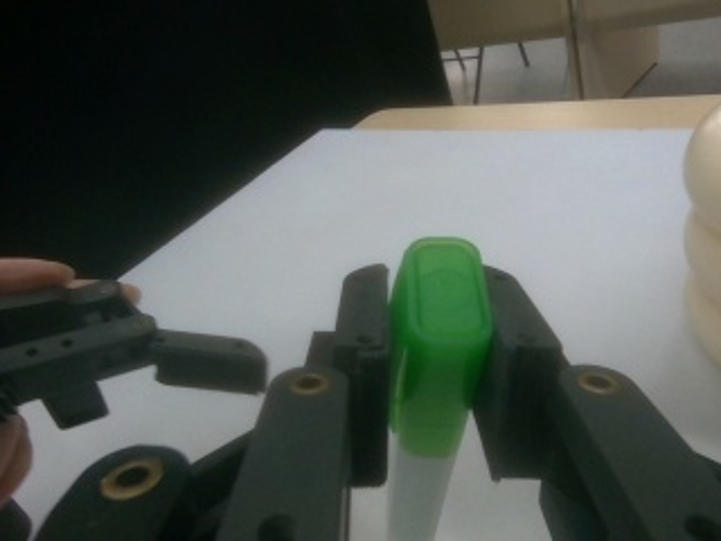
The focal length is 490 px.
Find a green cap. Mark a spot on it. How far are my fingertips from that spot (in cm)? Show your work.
Where the fingertips would meet: at (418, 298), depth ~ 11.2 cm
Green cap: at (442, 323), depth ~ 8.2 cm
Forward = object depth - fingertip depth = 8.2 - 11.2 = -3.0 cm
Right of the fingertips ~ 0.2 cm
Down from the fingertips ~ 0.2 cm
Distance = sqrt(forward**2 + right**2 + down**2) = sqrt((-3.0)**2 + 0.2**2 + 0.2**2) = 3.0 cm
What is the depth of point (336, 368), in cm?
7.6
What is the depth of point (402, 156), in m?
0.479
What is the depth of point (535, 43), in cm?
239.7
